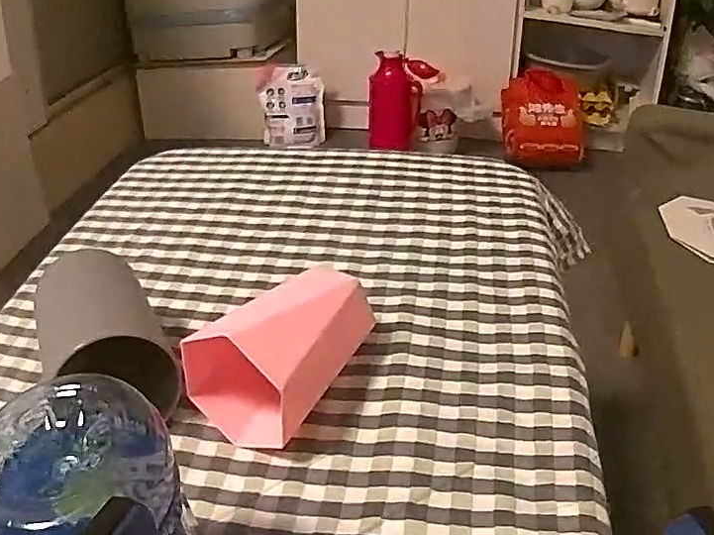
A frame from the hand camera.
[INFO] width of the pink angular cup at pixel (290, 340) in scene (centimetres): 6
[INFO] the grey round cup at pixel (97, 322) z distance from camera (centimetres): 26
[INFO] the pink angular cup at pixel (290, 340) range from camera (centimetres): 28
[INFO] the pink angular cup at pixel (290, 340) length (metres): 0.11
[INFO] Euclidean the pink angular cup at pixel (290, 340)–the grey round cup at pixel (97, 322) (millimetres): 96
